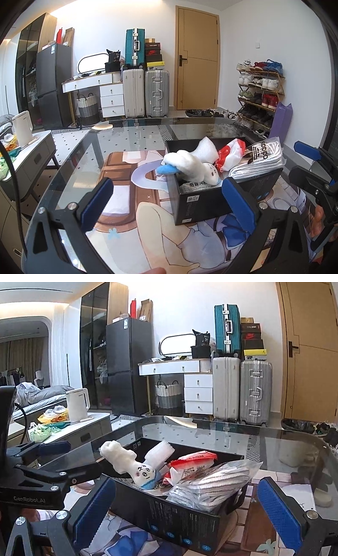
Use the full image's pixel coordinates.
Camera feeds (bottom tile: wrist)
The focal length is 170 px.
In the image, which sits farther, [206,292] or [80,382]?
[80,382]

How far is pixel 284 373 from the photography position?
180.6cm

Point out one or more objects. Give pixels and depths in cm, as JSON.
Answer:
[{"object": "white plush toy", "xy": [134, 464], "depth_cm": 22.3}, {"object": "red-and-white packet", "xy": [193, 461], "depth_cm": 19.3}]

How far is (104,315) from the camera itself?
2335 millimetres

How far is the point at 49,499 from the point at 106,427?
3.746 ft

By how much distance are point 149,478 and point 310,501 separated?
0.258 meters

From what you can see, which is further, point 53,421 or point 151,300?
point 151,300

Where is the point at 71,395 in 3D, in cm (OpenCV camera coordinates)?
(-68.3, -17.2, 105.1)

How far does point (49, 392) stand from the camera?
5.842ft

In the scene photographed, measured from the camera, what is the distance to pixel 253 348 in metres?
1.624

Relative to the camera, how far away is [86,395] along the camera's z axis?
3.907 ft

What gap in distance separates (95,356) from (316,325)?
343.2cm

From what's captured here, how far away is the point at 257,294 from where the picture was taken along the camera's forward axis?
161.8 cm

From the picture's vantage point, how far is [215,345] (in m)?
1.865

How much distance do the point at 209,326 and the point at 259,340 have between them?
0.779 meters

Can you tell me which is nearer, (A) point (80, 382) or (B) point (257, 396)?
(B) point (257, 396)

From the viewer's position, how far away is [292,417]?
1902 mm

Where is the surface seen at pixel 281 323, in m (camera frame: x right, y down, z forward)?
(1.391, -1.282, 1.625)
